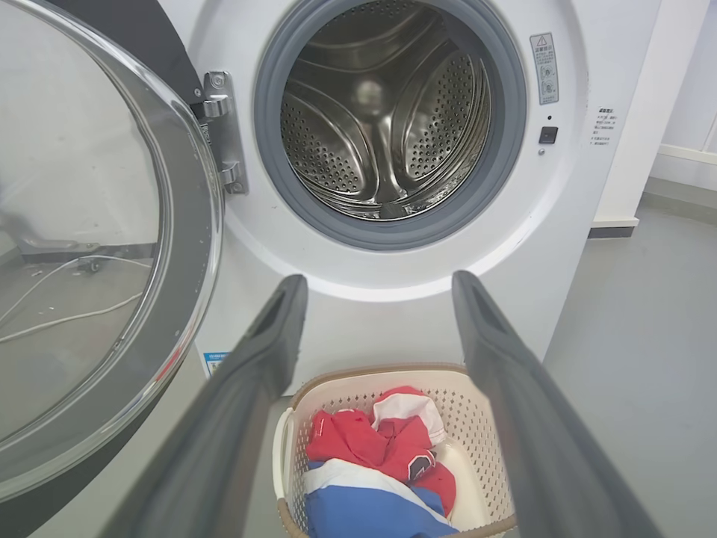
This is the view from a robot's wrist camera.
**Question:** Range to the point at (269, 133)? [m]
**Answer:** Around 0.451 m

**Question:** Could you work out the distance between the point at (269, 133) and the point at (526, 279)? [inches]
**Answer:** Around 17.0 in

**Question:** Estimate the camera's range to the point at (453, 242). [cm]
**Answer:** Around 53.5 cm

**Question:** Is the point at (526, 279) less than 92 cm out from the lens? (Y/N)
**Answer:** Y

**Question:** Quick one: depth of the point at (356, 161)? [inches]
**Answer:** Around 33.2 in

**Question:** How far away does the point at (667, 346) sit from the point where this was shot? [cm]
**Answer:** Around 77.7 cm

